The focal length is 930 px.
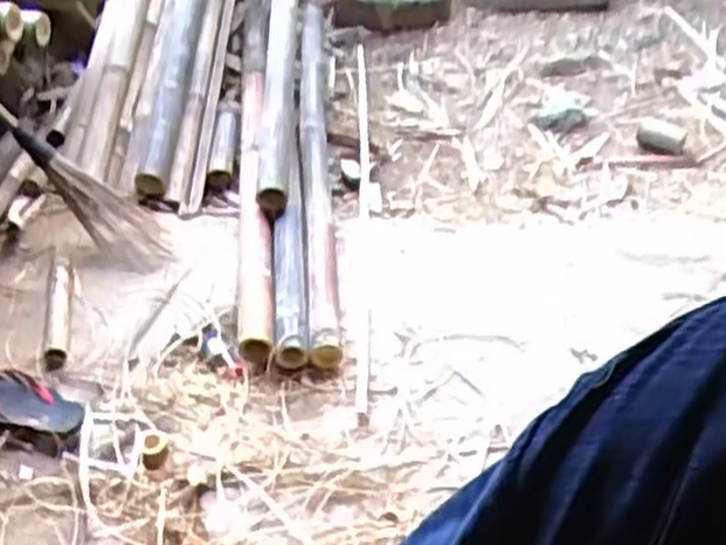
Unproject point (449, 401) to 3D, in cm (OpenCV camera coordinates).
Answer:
(16.9, 25.4, 183.6)

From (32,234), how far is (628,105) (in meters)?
1.651

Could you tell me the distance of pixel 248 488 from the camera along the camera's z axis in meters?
1.658

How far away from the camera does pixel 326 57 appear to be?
2599mm

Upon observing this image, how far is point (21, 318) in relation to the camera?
197.7cm

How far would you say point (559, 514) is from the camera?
25.8 cm

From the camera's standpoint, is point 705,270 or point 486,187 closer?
point 705,270

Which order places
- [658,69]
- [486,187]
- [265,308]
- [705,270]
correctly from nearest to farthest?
[265,308] < [705,270] < [486,187] < [658,69]

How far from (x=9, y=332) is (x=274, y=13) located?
112.5 centimetres

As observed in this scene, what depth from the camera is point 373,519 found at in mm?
1610

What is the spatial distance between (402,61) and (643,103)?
2.367 ft

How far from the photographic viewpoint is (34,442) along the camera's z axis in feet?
5.566

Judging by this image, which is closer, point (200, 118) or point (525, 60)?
point (200, 118)

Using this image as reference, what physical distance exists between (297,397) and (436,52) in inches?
55.92

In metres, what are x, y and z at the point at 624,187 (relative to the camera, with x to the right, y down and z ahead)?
(0.676, -0.219, 2.435)

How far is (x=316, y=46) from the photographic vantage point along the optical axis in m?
2.587

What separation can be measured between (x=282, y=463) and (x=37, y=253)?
0.809 metres

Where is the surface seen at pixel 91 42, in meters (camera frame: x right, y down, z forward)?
(-0.771, -0.653, 2.618)

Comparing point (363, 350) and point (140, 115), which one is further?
point (140, 115)

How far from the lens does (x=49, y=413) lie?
1.727 metres

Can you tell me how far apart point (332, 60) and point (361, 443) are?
1.320 m

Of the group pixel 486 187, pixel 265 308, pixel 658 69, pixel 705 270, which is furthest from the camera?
pixel 658 69

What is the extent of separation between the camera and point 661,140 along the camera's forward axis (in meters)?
2.566
